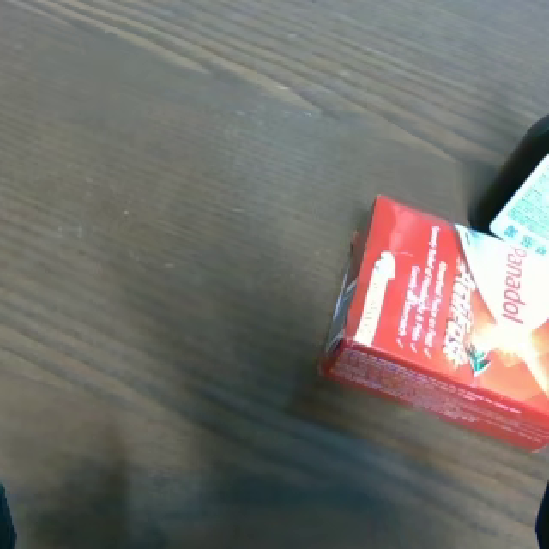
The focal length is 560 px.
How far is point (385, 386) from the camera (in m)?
0.204
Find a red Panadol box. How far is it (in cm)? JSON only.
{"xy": [450, 333], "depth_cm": 19.5}
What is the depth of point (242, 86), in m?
0.288
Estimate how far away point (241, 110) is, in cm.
27.9
